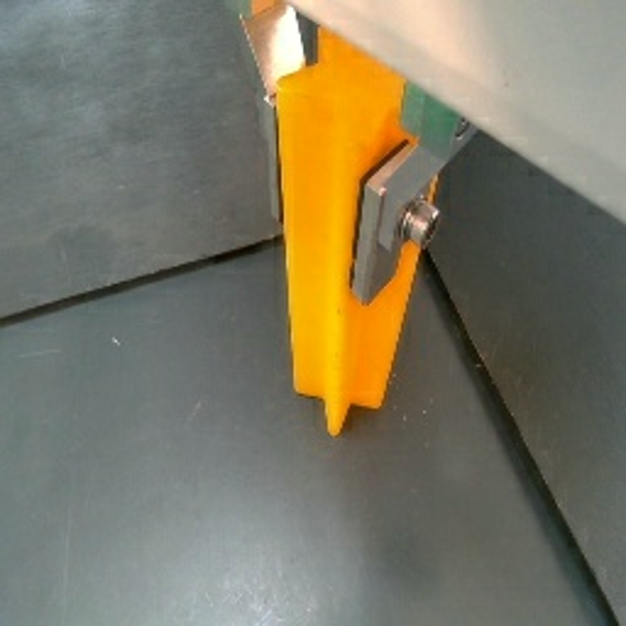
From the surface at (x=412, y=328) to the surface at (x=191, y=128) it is 18.9 cm.
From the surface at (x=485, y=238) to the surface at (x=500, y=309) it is 3.7 cm.
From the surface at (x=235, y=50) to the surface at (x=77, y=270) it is 16.6 cm.
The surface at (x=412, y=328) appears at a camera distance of 25.7 cm.
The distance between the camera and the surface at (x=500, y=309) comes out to 22.8 cm.
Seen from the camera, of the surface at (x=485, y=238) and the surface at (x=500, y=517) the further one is the surface at (x=485, y=238).
